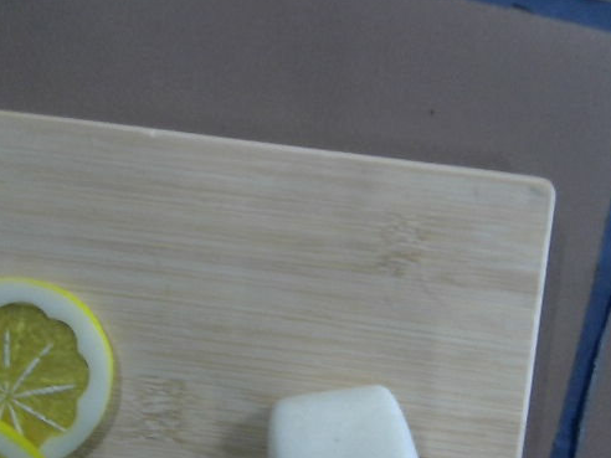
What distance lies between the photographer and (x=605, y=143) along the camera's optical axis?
0.189 m

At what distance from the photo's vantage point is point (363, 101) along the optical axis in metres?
0.186

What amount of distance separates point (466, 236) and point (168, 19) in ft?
0.373

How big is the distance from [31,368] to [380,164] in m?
0.118

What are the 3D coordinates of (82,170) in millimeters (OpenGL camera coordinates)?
(-66, 17, -169)

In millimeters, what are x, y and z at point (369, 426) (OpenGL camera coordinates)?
(16, -49, -143)

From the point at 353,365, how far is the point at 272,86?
0.295 feet

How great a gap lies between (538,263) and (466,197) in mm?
29

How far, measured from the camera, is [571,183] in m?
0.188

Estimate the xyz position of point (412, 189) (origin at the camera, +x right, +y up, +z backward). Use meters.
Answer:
(0.032, 0.012, -0.173)

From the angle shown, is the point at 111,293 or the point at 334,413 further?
the point at 111,293

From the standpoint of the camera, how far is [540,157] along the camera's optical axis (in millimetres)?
188

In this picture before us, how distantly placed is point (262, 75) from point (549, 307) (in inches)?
4.58

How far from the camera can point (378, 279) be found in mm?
172

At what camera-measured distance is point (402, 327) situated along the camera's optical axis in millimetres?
171

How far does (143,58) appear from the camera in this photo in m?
0.182

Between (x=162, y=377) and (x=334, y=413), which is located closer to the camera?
(x=334, y=413)

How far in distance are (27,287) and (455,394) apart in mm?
129

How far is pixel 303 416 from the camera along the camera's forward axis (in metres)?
0.146

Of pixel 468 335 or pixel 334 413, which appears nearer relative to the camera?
pixel 334 413

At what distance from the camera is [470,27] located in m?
0.188
